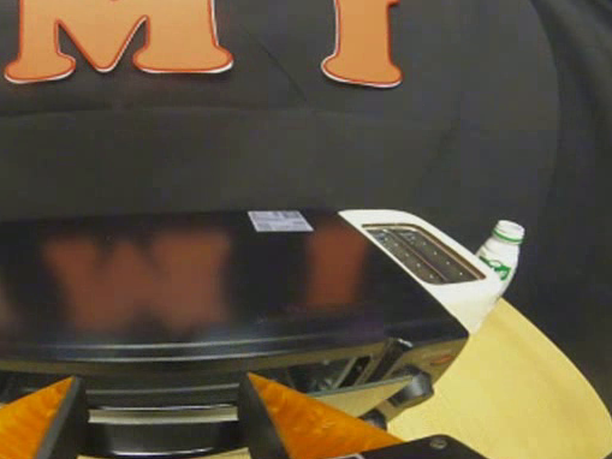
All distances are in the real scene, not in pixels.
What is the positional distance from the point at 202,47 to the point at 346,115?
0.269 meters

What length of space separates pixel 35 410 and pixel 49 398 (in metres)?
0.012

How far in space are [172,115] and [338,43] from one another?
1.014 feet

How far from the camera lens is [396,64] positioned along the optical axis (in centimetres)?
63.9

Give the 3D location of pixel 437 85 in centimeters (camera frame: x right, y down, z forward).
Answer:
(27.5, -30.5, 68.6)

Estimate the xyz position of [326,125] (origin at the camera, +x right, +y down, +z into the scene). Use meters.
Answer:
(0.044, -0.198, 0.651)

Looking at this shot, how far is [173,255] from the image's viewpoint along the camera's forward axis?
282 millimetres

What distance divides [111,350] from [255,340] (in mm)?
76

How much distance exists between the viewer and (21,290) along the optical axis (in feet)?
0.667

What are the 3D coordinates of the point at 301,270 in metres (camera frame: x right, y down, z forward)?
(-0.003, 0.034, 0.286)

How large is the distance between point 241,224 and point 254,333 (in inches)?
6.60

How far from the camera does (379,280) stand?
0.287 meters

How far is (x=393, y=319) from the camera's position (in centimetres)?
24.1

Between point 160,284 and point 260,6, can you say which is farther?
point 260,6

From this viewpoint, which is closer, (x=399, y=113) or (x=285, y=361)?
(x=285, y=361)

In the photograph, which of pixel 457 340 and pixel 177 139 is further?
pixel 177 139

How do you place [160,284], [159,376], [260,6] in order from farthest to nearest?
[260,6], [160,284], [159,376]

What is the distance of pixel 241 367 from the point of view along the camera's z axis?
0.189 meters

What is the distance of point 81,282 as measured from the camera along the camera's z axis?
22.4cm

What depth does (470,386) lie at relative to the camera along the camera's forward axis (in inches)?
16.21

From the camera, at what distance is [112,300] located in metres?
0.213

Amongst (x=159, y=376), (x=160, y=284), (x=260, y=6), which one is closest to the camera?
(x=159, y=376)

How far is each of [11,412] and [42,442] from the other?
2.6 cm
